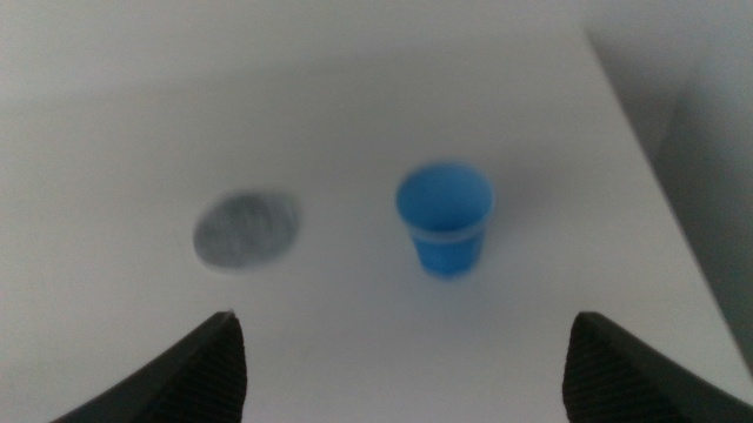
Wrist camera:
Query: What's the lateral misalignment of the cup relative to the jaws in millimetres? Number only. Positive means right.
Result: 45
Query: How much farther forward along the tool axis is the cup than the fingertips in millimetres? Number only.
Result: 279
